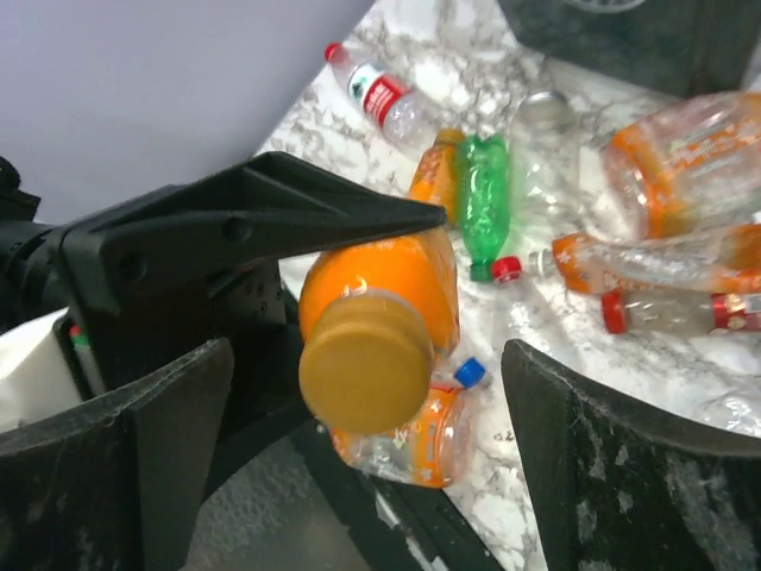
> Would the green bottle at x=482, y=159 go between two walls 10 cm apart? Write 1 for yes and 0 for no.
1
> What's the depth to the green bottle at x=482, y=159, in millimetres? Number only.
503
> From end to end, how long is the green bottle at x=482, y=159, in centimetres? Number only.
15
